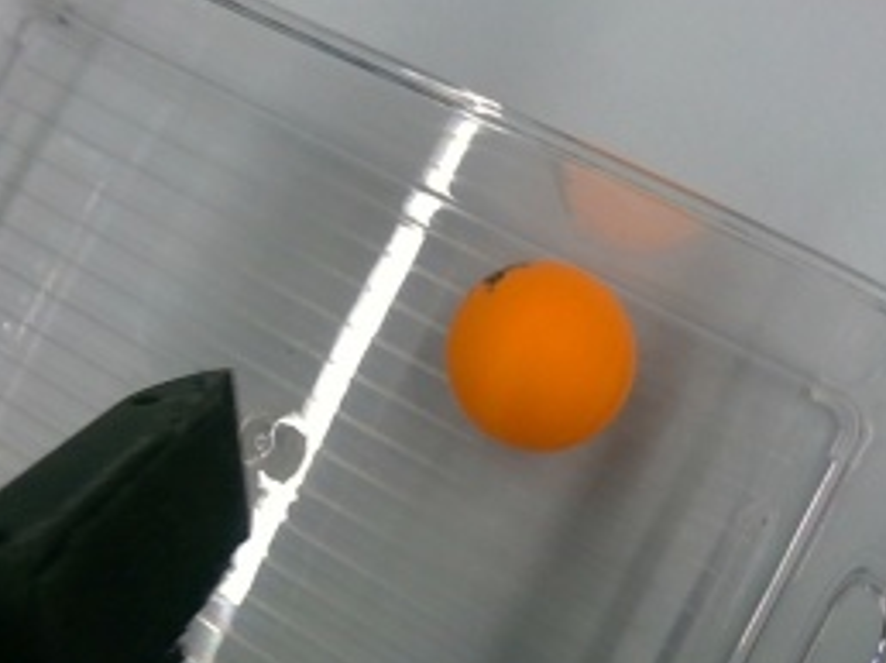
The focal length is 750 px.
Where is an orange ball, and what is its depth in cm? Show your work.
Location: (544, 341)
Edges: (540, 262), (540, 448)
Size in pixels = 448 - 262 = 186 px
Physical size ~ 3.8 cm
Distance = focal length * physical size / size in pixels = 750 * 3.8 / 186 = 15.3 cm
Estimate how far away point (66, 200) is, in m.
0.210
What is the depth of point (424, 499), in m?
0.191
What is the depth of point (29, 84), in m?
0.214
